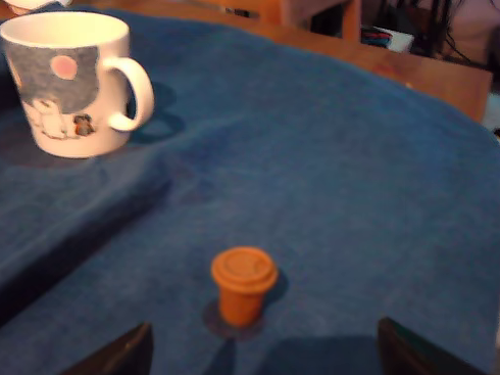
lens-to-mug at 70,64 distance (cm)	29.0
width of the mug at 70,64 (cm)	8.1
